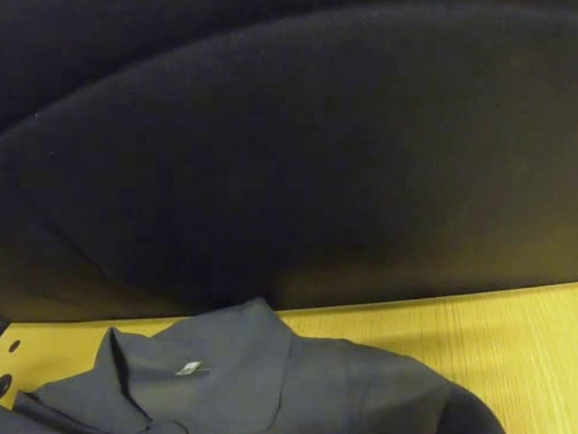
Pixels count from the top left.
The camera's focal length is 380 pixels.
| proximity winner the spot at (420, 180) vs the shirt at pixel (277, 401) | The spot at (420, 180). |
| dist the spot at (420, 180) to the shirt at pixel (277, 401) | 0.184 meters. |
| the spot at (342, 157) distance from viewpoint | 0.168 meters. |
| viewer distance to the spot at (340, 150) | 0.164 meters. |
